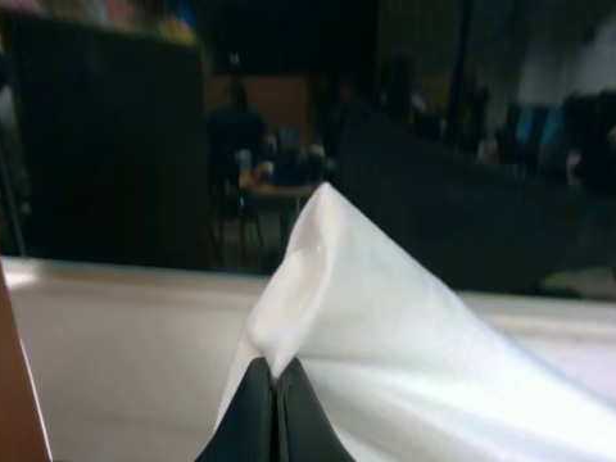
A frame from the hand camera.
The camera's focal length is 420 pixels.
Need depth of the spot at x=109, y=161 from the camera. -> About 0.566m
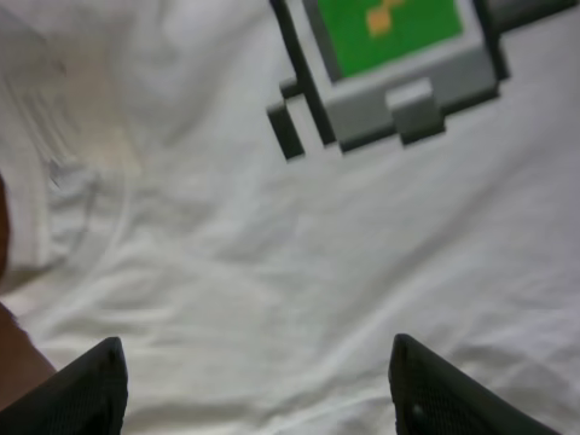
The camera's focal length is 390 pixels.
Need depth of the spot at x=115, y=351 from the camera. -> About 0.087m
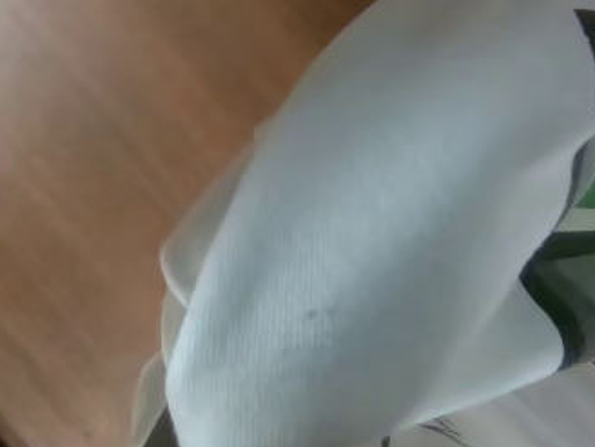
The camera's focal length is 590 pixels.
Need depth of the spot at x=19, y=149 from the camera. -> About 0.307m
